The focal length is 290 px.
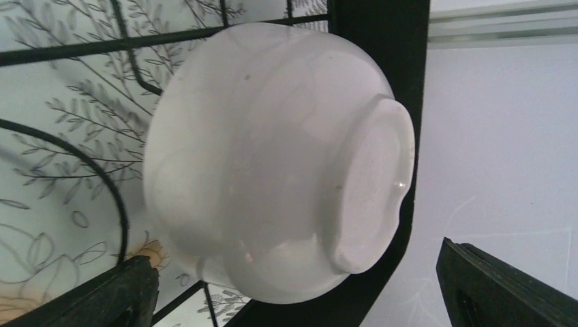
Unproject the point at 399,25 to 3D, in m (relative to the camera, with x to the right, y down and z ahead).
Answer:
(0.054, -0.069, 0.143)

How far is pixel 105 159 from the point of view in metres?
0.105

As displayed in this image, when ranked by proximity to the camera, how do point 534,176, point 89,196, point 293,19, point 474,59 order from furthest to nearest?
point 474,59
point 534,176
point 293,19
point 89,196

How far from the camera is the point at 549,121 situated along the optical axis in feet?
0.800

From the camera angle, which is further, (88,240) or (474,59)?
(474,59)

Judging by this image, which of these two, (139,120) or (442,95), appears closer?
(139,120)

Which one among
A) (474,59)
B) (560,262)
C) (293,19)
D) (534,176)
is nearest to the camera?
(293,19)

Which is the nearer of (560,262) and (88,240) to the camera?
(88,240)

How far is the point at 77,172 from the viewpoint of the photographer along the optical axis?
9.9cm

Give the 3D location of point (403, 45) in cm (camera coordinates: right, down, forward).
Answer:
(5.6, -5.9, 14.3)

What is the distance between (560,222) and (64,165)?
0.295 meters

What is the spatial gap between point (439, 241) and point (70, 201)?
0.248 meters

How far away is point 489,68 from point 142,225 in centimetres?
33.8

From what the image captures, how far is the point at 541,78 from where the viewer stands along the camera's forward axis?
0.866 feet

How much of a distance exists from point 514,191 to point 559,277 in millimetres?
66

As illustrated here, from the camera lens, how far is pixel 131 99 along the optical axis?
0.108m

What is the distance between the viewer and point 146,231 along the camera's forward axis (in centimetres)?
12.3

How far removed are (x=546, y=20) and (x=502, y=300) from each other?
0.328 metres

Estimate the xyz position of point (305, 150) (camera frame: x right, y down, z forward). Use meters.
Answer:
(0.004, -0.004, 0.077)

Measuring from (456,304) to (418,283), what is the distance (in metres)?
0.162

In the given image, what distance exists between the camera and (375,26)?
15.2 centimetres

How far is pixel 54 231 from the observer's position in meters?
0.098

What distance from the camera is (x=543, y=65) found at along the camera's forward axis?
0.881 feet
